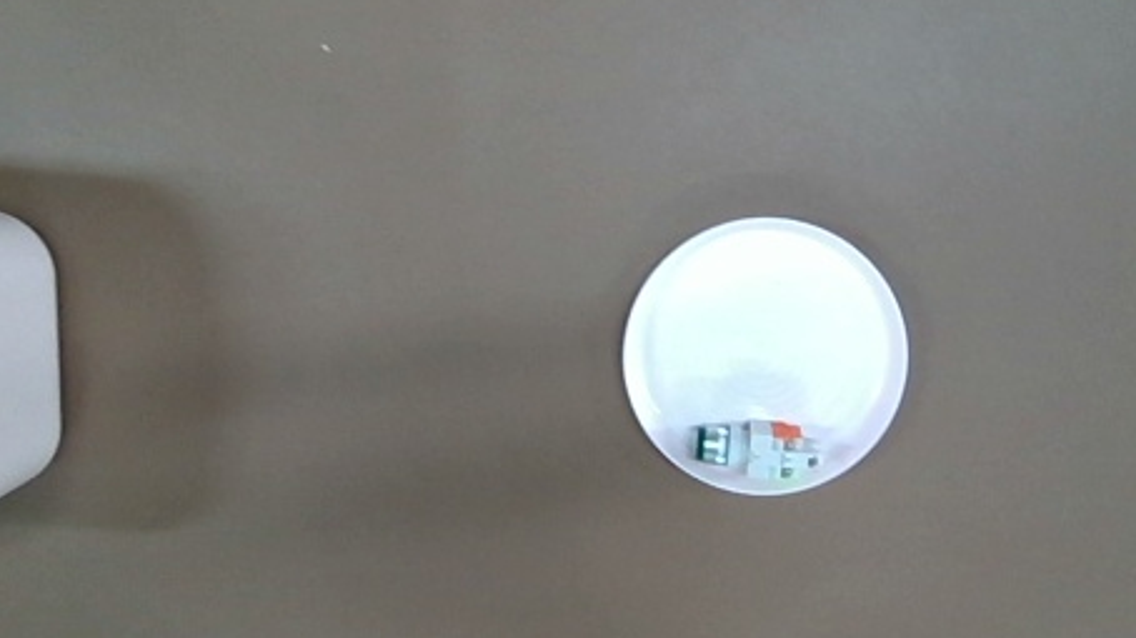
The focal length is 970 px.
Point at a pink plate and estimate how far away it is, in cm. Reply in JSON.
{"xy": [766, 331], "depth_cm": 64.9}
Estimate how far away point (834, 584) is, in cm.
67.5
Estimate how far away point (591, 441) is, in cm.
67.2
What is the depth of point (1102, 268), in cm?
62.9
